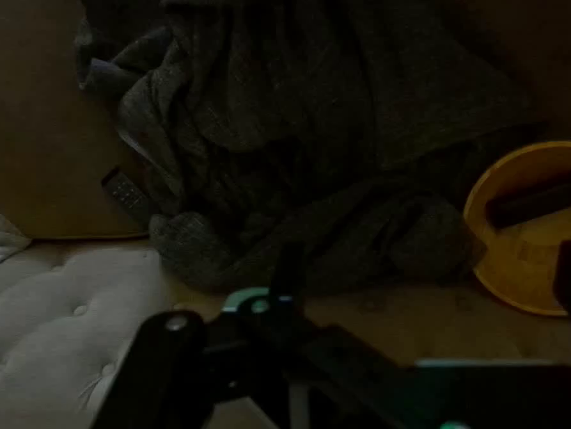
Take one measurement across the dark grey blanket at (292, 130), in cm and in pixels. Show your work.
Physical size ≈ 66.2 cm
Endpoints: (119, 130), (529, 130)
Apparent size = 529 − 119 = 410 px
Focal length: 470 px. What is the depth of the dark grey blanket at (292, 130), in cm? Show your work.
Depth = focal length × physical size ÷ apparent size = 470 × 66.2 ÷ 410 = 75.9 cm
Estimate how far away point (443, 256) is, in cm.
74.3
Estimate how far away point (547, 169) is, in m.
0.76
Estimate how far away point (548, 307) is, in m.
0.75
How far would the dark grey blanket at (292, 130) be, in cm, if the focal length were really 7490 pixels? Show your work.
Depth = focal length × physical size ÷ apparent size = 7490 × 66.2 ÷ 410 = 1209.4 cm
